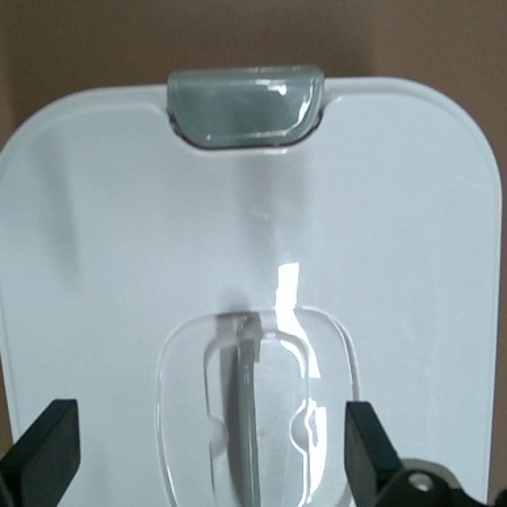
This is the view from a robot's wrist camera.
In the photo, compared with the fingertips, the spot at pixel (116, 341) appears higher.
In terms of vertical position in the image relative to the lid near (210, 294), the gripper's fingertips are further down.
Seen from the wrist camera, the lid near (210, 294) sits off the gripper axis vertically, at 0.032 m up.
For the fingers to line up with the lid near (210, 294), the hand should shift 0.004 m to the left.
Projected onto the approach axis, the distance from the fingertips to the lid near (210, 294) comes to 0.070 m.
